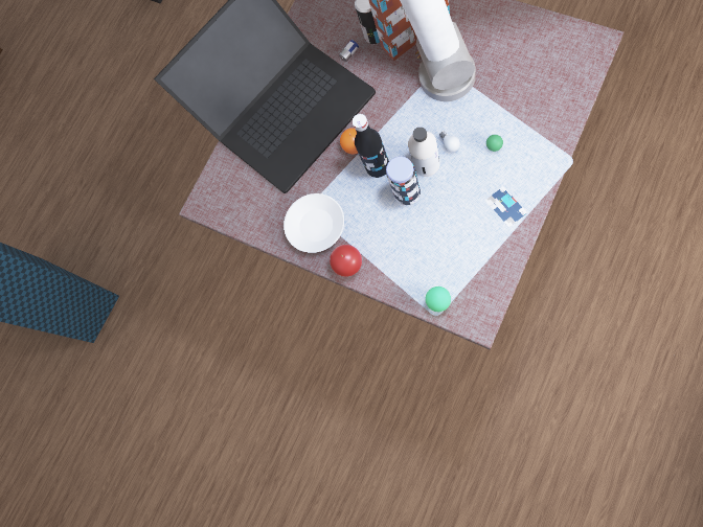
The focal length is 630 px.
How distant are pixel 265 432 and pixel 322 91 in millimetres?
1311

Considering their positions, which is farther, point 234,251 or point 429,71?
point 234,251

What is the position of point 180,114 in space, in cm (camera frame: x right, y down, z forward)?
(-73.3, -64.1, 277.2)

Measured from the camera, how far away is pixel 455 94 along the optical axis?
4.911ft

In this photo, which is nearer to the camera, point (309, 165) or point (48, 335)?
point (309, 165)

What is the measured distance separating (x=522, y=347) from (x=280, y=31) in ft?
4.399

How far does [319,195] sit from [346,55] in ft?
1.235

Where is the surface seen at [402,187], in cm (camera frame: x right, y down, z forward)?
(11.1, -16.5, 137.0)

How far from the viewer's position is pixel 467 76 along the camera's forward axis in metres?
1.461

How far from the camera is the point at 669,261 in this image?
2195mm

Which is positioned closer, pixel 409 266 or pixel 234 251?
pixel 409 266

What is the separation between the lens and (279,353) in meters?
2.404

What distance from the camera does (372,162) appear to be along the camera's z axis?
4.696ft

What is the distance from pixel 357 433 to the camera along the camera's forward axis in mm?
2268

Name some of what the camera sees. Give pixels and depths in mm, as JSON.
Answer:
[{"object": "ball", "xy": [437, 298], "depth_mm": 1352}, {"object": "card", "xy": [505, 206], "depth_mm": 1430}, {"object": "bottle", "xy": [424, 152], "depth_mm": 1373}]

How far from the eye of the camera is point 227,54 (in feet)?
5.072

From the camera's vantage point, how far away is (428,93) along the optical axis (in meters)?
1.526

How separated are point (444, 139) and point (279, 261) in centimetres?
117.3
